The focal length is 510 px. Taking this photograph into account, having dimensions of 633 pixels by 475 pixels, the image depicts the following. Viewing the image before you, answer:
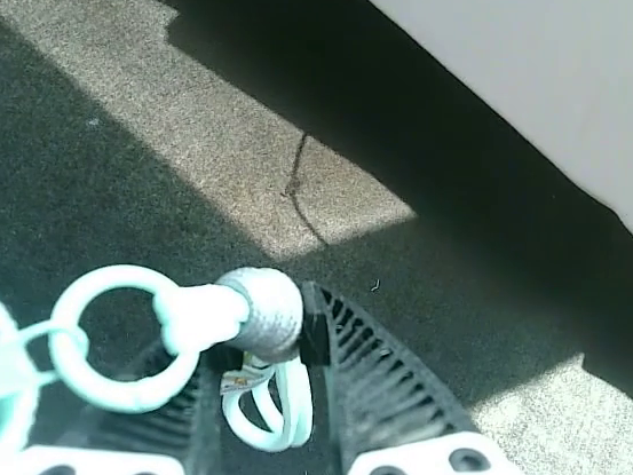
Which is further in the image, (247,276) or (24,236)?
(24,236)

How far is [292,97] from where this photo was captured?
307 mm

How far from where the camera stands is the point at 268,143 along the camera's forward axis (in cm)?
29.8

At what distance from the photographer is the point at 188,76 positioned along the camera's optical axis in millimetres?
293

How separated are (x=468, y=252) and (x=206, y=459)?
262mm

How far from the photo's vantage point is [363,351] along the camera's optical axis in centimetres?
10.5

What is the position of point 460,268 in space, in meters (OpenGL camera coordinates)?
(0.088, -0.019, -0.315)

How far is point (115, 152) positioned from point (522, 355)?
262mm

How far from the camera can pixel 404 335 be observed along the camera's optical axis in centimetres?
29.7

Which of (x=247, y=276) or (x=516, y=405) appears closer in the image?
(x=247, y=276)

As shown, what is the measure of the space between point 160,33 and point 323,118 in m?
0.104

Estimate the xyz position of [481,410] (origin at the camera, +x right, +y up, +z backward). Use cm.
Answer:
(9.4, -9.9, -29.9)

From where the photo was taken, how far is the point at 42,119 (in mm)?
270

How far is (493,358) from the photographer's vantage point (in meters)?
0.309

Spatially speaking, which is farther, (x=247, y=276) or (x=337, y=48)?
(x=337, y=48)

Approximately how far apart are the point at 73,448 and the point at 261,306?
43 mm

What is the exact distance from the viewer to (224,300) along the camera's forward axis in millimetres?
100

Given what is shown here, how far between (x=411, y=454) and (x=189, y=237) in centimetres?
21.9

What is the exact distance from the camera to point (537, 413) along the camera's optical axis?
307 millimetres

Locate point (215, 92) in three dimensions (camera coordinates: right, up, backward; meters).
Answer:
(-0.058, 0.084, -0.295)

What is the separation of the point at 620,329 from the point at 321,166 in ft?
0.720
